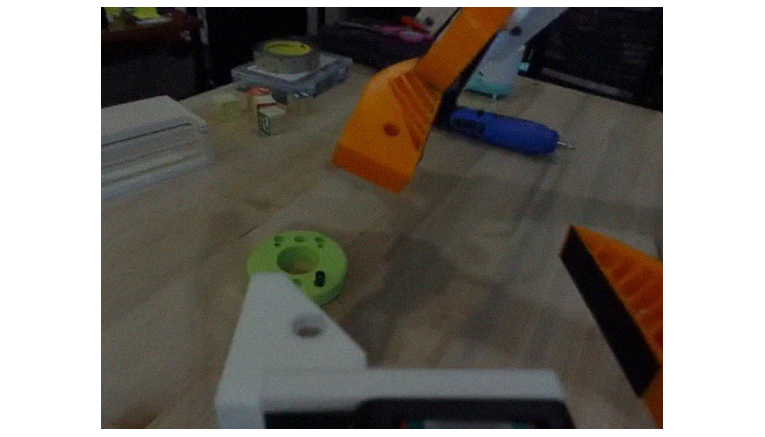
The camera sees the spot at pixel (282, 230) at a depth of 43.9 centimetres.
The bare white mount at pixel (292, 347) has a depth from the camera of 10.4 centimetres.
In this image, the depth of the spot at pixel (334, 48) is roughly 86.4 centimetres.
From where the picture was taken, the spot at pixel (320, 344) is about 10.4 centimetres away.
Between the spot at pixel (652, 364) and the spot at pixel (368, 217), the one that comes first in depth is the spot at pixel (652, 364).
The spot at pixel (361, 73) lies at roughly 84.8 centimetres from the camera.
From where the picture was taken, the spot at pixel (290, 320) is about 11.4 centimetres away.
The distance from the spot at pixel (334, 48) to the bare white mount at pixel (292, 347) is 85.1 centimetres.
